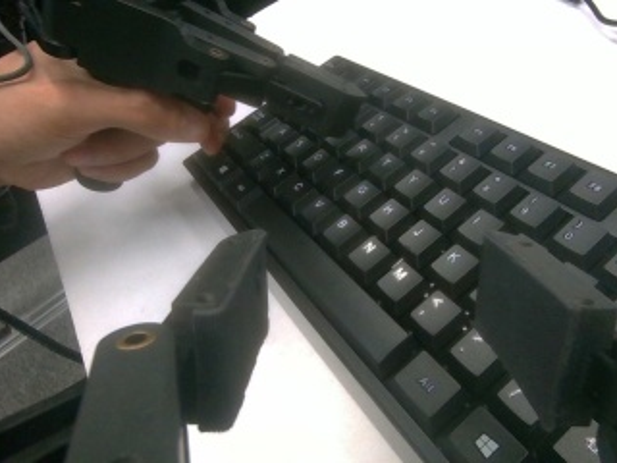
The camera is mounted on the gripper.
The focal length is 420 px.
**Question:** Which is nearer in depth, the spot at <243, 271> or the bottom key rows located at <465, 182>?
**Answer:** the spot at <243, 271>

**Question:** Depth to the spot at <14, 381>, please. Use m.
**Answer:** 1.069 m

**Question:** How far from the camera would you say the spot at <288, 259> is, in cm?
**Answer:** 18.7 cm

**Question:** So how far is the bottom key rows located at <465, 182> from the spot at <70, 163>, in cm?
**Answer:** 18.3 cm

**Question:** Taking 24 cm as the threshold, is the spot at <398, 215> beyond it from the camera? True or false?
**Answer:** false

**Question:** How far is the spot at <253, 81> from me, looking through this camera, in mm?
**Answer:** 171 mm

